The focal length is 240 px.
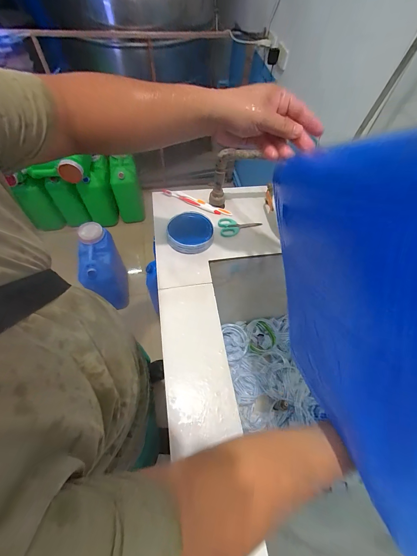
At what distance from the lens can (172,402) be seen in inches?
18.13

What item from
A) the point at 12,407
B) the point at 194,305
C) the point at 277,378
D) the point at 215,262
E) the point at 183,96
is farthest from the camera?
the point at 277,378

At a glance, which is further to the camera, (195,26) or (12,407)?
(195,26)

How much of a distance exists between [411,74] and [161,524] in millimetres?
975

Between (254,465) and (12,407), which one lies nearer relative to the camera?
(12,407)

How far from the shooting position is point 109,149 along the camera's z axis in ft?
1.266

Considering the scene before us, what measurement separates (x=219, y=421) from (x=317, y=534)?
317 millimetres

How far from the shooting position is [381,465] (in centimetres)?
27.0

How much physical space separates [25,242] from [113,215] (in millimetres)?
1538

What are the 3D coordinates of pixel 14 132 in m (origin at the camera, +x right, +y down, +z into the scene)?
(-0.211, -0.159, 0.266)

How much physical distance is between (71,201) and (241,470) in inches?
68.15

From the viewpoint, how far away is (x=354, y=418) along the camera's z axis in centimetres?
30.2

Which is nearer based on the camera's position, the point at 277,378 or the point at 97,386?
the point at 97,386

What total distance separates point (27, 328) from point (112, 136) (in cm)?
29.6

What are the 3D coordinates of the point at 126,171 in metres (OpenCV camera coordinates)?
(-0.519, -0.673, 1.541)

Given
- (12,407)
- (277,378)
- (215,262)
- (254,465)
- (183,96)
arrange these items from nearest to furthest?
(12,407) → (254,465) → (183,96) → (215,262) → (277,378)

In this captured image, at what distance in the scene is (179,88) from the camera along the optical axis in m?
0.335

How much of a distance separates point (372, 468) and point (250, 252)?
461 mm

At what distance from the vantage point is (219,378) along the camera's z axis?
1.559ft

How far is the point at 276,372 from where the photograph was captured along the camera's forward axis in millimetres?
860

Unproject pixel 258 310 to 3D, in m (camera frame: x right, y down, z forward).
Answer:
(0.186, 0.121, 0.901)

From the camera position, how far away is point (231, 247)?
646 mm

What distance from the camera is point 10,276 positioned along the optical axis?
0.769 feet
